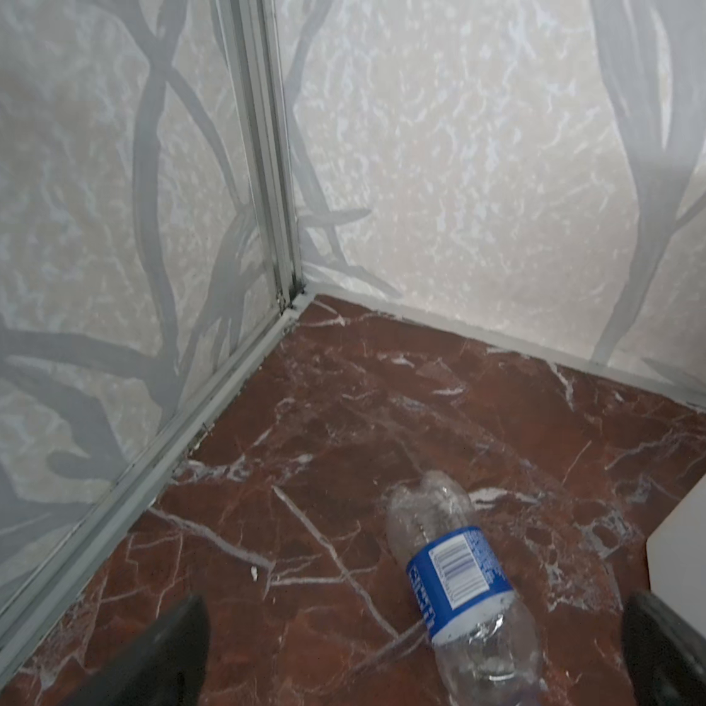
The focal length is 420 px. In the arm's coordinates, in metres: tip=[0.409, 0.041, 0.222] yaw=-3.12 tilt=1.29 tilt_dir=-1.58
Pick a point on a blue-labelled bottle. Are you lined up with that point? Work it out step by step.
Blue-labelled bottle: pixel (457, 581)
Where the gripper would land if it went straight down: below the image
Offset right in the image ≈ 0.043 m
Offset up in the image ≈ 0.072 m
Image right, in the arm's axes = (cos(yaw), sin(yaw)) = (cos(-3.12), sin(-3.12)) = (-1.000, -0.022)
Image up, in the arm's axes = (-sin(yaw), cos(yaw)) = (0.022, -1.000)
Move = offset right × image right + offset up × image up = 0.043 × (-1.000, -0.022) + 0.072 × (0.022, -1.000) = (-0.041, -0.073) m
Target = tip + move = (0.409, 0.041) + (-0.041, -0.073) = (0.368, -0.032) m
Length of the move = √((-0.041)² + (-0.073)²) = 0.084 m
Lined up (within 0.02 m)? 0.084 ≥ 0.02, so no
